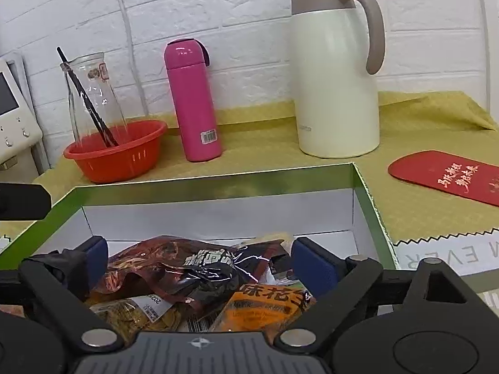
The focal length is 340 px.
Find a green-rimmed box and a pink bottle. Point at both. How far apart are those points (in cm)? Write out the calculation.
Green-rimmed box: at (324, 202), depth ≈ 28.1 cm
Pink bottle: at (185, 57), depth ≈ 51.6 cm
Gap in the image plane ≈ 23.6 cm
Depth gap = 51.6 - 28.1 = 23.5 cm
Total distance = sqrt(gap in the image plane^2 + depth gap^2) = sqrt(23.6^2 + 23.5^2) = 33.3 cm
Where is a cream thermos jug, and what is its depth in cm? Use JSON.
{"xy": [334, 57], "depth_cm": 42.0}
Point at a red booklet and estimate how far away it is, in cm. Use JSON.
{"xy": [466, 178], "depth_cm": 30.9}
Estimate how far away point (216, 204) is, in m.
0.308
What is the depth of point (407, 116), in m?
0.496
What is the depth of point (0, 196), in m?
0.157
